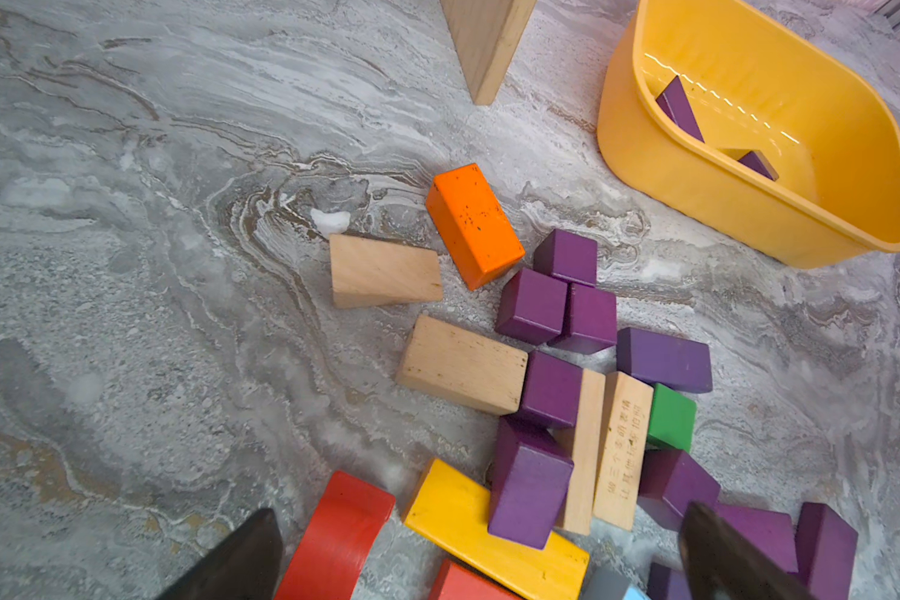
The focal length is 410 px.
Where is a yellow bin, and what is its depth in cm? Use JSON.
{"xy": [779, 100], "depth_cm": 36.4}
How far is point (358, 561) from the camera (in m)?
0.174
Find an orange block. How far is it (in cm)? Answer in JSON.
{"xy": [484, 247], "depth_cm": 22.2}
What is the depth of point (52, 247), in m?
0.186
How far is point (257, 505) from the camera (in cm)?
17.9
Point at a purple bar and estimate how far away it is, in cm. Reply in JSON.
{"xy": [589, 325], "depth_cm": 22.8}
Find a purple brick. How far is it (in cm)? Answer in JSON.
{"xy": [532, 467], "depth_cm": 18.7}
